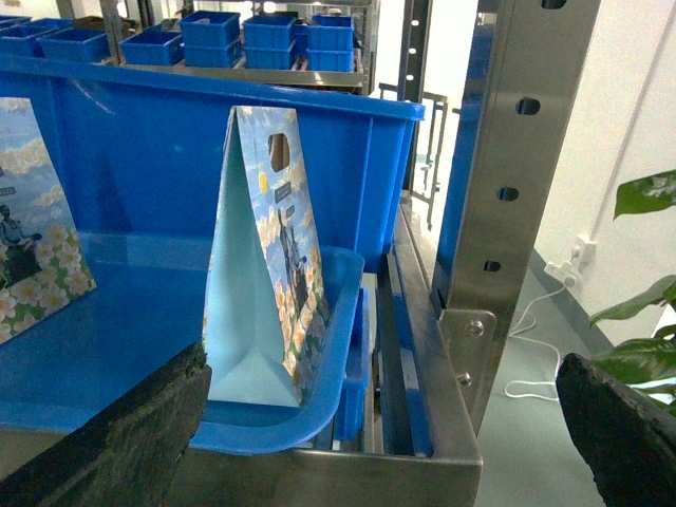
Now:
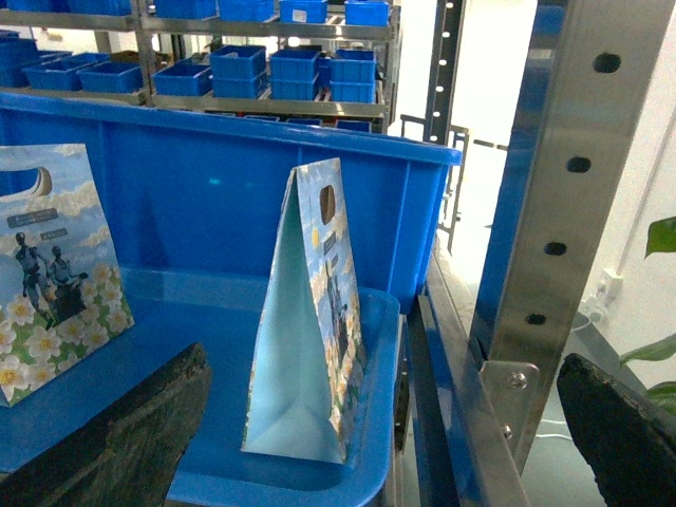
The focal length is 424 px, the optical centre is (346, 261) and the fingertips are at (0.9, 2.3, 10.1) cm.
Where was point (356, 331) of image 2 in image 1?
[318, 285]
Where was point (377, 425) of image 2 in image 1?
[332, 367]
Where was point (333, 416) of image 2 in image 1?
[287, 361]
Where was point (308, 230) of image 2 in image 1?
[254, 173]
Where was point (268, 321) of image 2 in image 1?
[218, 268]
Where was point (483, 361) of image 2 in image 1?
[441, 310]
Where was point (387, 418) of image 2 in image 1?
[341, 360]
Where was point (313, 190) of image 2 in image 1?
[259, 134]
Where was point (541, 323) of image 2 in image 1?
[496, 270]
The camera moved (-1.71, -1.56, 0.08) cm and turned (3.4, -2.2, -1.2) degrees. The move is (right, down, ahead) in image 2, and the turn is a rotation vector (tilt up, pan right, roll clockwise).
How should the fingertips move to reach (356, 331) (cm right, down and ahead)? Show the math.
In image 1: (318, 285)
Lens distortion: small
With the camera's turn undone = (318, 285) rotated by (-3.4, 2.2, 1.2) degrees = (333, 310)
Shift in x = 333 - 356 = -23 px
Pixels from centre = 333 - 346 = -13 px
Depth = (focal length * move right - pixels from centre * move ahead) / shift = (424 * (-1.71) - (-13) * 0.08) / (-23) = (-725.04 - (-1.04)) / (-23) = -724 / (-23) = 31.5 cm
Right of the camera = (x - centre x) * depth / focal length = (356 - 346) * 31.5 / 424 = 0.7 cm
Down from the camera = (y - centre y) * depth / focal length = (331 - 261) * 31.5 / 424 = 5.2 cm
From the fingertips = (right, down, depth) - fingertips = (0.7, 5.2, 31.5) - (0.9, 2.3, 10.1) = (-0.2, 2.9, 21.4) cm
Is that point where the fingertips would close? no
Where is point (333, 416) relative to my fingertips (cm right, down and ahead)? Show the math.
In image 1: (287, 361)
Lens distortion: small
With the camera's turn undone = (287, 361) rotated by (-3.4, 2.2, 1.2) degrees = (300, 386)
Shift in x = 300 - 333 = -33 px
Pixels from centre = 300 - 346 = -46 px
Depth = (focal length * move right - pixels from centre * move ahead) / shift = (424 * (-1.71) - (-46) * 0.08) / (-33) = (-725.04 - (-3.68)) / (-33) = -721.36 / (-33) = 21.9 cm
Right of the camera = (x - centre x) * depth / focal length = (333 - 346) * 21.9 / 424 = -0.7 cm
Down from the camera = (y - centre y) * depth / focal length = (416 - 261) * 21.9 / 424 = 8.0 cm
From the fingertips = (right, down, depth) - fingertips = (-0.7, 8.0, 21.9) - (0.9, 2.3, 10.1) = (-1.6, 5.7, 11.8) cm
Is that point where the fingertips would close? no
